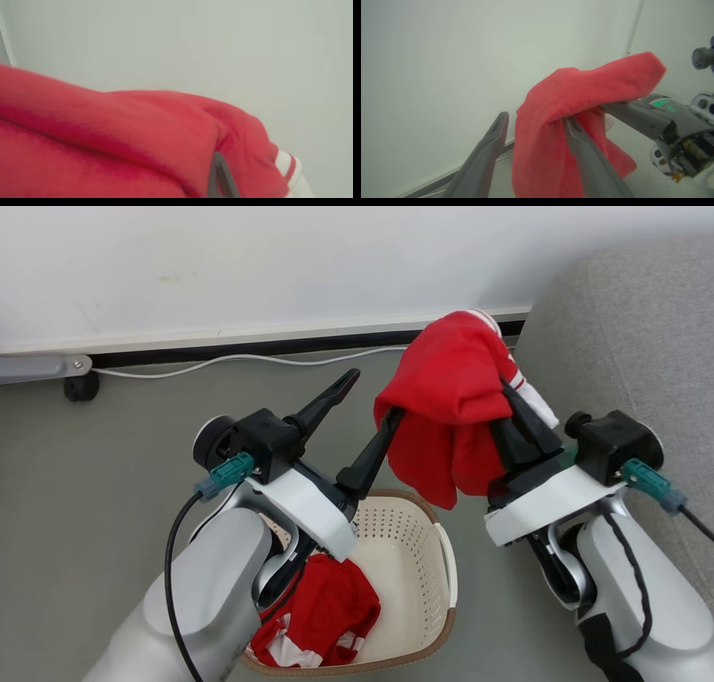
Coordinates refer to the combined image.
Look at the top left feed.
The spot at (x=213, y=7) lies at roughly 56 centimetres from the camera.
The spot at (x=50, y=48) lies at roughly 76 centimetres from the camera.
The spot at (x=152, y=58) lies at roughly 64 centimetres from the camera.
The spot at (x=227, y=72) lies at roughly 57 centimetres from the camera.
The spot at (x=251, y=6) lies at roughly 52 centimetres from the camera.
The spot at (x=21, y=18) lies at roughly 79 centimetres from the camera.
